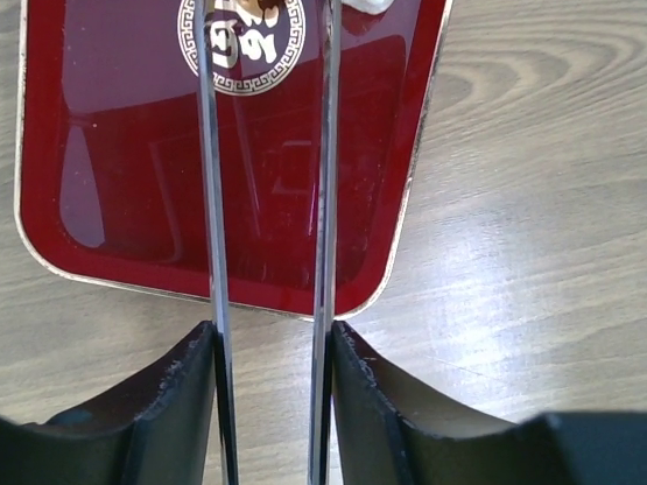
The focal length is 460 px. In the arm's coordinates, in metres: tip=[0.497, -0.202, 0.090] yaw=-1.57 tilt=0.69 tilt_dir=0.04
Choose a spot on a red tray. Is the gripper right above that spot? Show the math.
Red tray: at (112, 169)
Where the gripper would land: (279, 287)
Error right in the picture ~ -0.077 m
Error up in the picture ~ 0.056 m
Picture right, in the arm's axes = (cos(yaw), sin(yaw)) = (cos(-1.57), sin(-1.57)) = (0.001, -1.000)
Picture up, in the arm's axes = (-sin(yaw), cos(yaw)) = (1.000, 0.001)
Move = error right * picture right + error up * picture up = -0.077 * (0.001, -1.000) + 0.056 * (1.000, 0.001) = (0.056, 0.077) m
Target = tip + move = (0.497, -0.202) + (0.056, 0.077) = (0.553, -0.125) m
Distance to move = sqrt(0.056**2 + 0.077**2) = 0.095 m
Lined up (within 0.02 m)? 0.095 >= 0.02, so no
